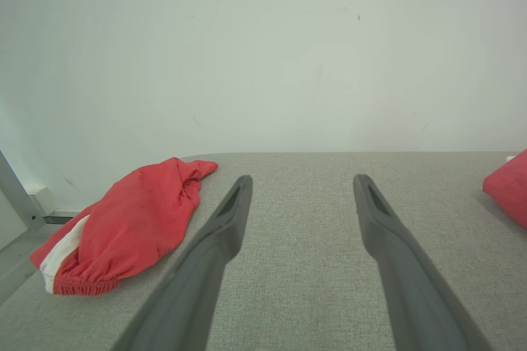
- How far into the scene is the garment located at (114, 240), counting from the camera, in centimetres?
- Its depth is about 23.1 centimetres.
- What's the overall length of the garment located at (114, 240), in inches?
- It's 10.4 inches long.
